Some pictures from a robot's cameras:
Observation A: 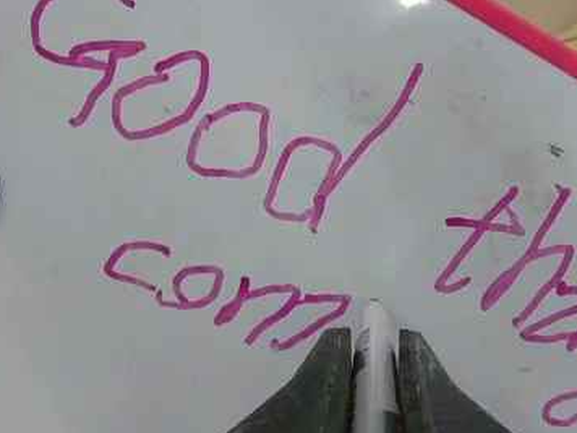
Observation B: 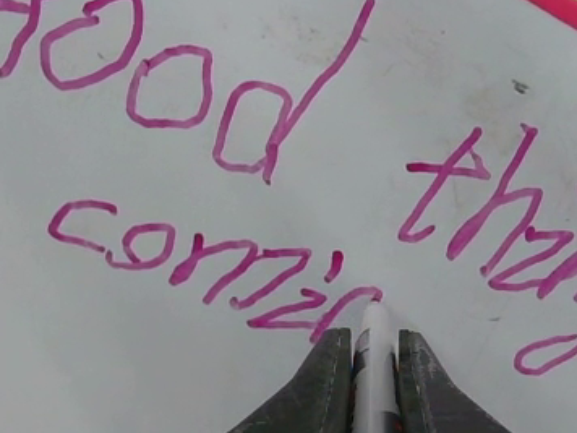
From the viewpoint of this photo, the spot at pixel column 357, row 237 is 0.166 m away.
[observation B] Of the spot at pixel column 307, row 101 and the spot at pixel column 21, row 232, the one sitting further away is the spot at pixel column 21, row 232.
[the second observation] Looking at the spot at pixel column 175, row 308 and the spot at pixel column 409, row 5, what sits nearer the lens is the spot at pixel column 409, row 5.
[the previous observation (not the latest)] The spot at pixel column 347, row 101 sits 0.166 m from the camera.
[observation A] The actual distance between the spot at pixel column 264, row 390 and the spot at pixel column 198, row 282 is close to 0.037 m.
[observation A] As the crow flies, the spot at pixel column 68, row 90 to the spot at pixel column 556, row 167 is 0.131 m.
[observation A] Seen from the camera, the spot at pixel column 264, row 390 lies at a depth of 0.188 m.
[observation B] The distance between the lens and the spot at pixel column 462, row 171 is 0.155 m.
